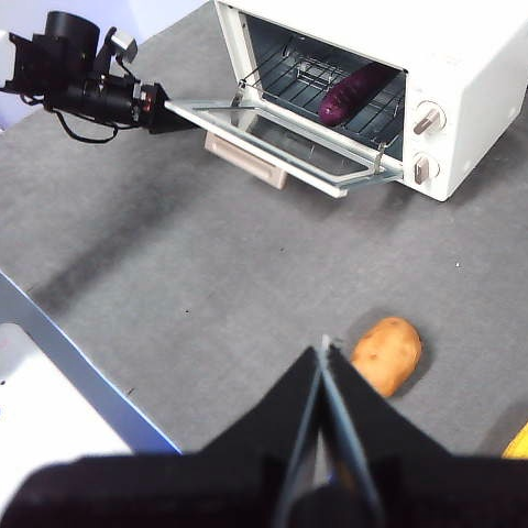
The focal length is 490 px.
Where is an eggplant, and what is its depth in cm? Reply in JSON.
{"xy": [355, 90], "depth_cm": 65.3}
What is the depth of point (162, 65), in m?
0.91
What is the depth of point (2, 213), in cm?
72.9
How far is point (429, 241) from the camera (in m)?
0.64
